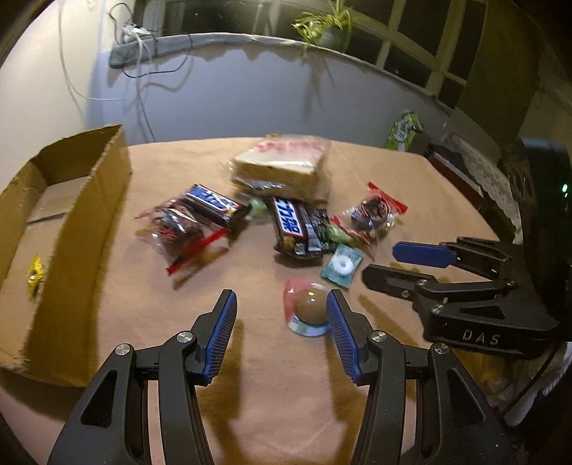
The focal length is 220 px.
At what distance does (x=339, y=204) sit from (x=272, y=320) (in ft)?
0.51

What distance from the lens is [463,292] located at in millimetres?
80

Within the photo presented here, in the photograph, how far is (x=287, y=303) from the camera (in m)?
0.15

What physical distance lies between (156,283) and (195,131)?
2.089 feet

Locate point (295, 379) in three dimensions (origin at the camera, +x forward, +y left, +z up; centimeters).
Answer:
(11.4, -0.8, -8.7)

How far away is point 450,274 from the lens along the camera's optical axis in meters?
0.20

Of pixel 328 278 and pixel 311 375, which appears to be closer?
pixel 311 375

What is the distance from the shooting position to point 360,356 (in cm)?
6.9

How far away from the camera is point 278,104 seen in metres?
0.64

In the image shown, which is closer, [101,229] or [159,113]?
[101,229]

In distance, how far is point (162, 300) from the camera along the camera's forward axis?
13.1 cm

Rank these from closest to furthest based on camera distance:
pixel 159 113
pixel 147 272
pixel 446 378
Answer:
pixel 446 378
pixel 147 272
pixel 159 113

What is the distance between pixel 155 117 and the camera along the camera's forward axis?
529 millimetres

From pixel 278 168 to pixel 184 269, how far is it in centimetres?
11.4

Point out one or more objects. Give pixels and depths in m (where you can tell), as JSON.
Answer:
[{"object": "potted plant", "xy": [327, 26]}, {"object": "round chocolate ball", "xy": [310, 305], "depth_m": 0.138}]

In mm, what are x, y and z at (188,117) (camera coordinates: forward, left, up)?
(571, 295, 379)

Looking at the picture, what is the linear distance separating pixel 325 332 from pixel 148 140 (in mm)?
746

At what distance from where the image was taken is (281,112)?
0.66 meters
